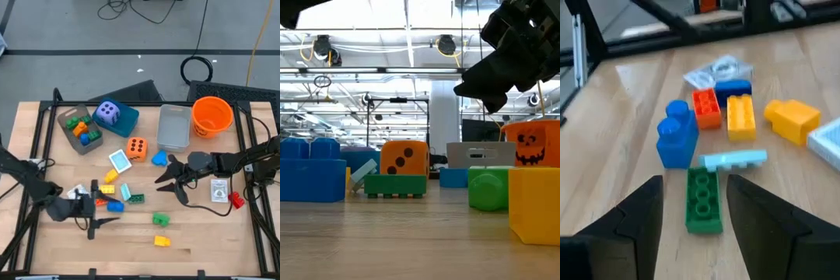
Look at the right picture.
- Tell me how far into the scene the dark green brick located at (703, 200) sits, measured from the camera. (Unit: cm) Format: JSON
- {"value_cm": 23.2}
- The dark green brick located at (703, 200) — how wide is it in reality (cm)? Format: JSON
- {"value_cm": 3.1}
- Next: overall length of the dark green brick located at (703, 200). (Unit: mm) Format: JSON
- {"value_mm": 65}
